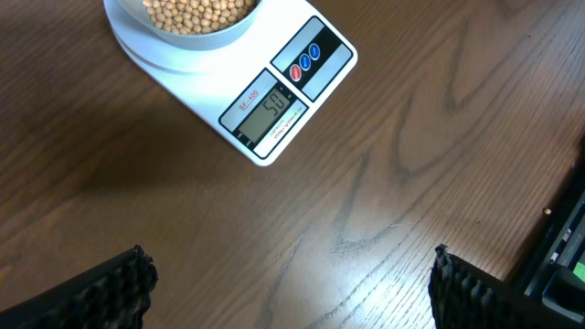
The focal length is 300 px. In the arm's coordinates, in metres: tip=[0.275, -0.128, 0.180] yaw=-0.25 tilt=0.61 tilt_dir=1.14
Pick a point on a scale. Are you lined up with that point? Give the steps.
Scale: at (254, 85)
Going straight down, the gripper lands at: (267, 228)
Error right in the picture ≈ -0.017 m
Error up in the picture ≈ 0.130 m
Picture right, in the arm's axes = (cos(yaw), sin(yaw)) = (cos(-0.25), sin(-0.25)) = (0.969, -0.247)
Picture up, in the arm's axes = (-sin(yaw), cos(yaw)) = (0.247, 0.969)
Move = error right · picture right + error up · picture up = -0.017 · (0.969, -0.247) + 0.130 · (0.247, 0.969) = (0.016, 0.130) m
Goal = tip + move = (0.275, -0.128) + (0.016, 0.130) = (0.291, 0.002) m
Distance to move = √(0.016² + 0.130²) = 0.131 m
Lined up (within 0.02 m)? 0.131 ≥ 0.02, so no
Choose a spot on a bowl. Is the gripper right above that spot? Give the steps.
Bowl: at (207, 41)
Going straight down, the gripper lands at: (267, 228)
Error right in the picture ≈ -0.051 m
Error up in the picture ≈ 0.144 m
Picture right, in the arm's axes = (cos(yaw), sin(yaw)) = (cos(-0.25), sin(-0.25)) = (0.969, -0.247)
Picture up, in the arm's axes = (-sin(yaw), cos(yaw)) = (0.247, 0.969)
Move = error right · picture right + error up · picture up = -0.051 · (0.969, -0.247) + 0.144 · (0.247, 0.969) = (-0.014, 0.152) m
Goal = tip + move = (0.275, -0.128) + (-0.014, 0.152) = (0.261, 0.024) m
Distance to move = √((-0.014)² + 0.152²) = 0.153 m
Lined up (within 0.02 m)? 0.153 ≥ 0.02, so no
